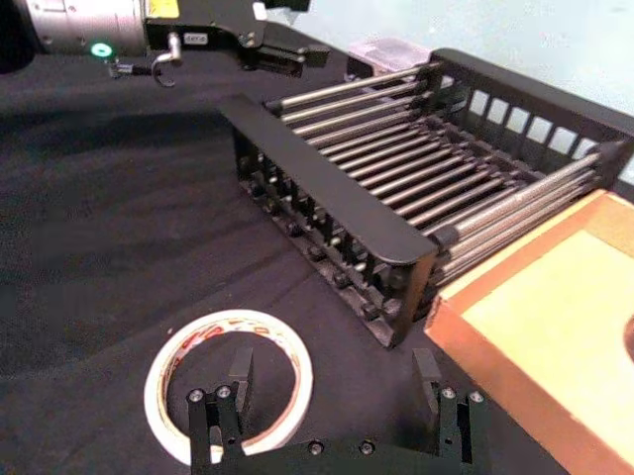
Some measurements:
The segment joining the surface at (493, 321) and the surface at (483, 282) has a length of 3.1 cm.
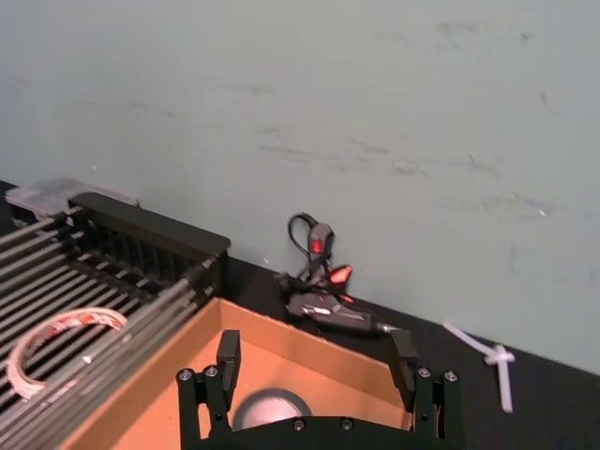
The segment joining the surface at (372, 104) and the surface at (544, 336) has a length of 28.2 cm.
